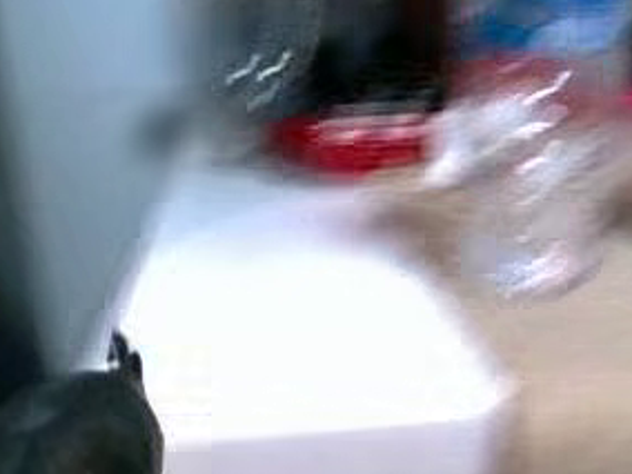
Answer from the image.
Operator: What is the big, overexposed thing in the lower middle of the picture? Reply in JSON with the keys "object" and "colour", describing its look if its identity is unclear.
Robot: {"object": "box-like object with a flat top", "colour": "white"}
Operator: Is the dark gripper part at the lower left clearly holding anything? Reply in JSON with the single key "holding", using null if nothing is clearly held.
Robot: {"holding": null}
Operator: Please determine how far apart the spot at column 544, row 107 and the surface at column 363, row 395 are. Measure in meters.
Robot: 0.133 m
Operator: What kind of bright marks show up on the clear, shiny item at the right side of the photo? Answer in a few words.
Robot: streaky white glints
Operator: The spot at column 544, row 107 vs the surface at column 5, row 168: is the first one nearer the camera? Answer yes or no.
Robot: yes
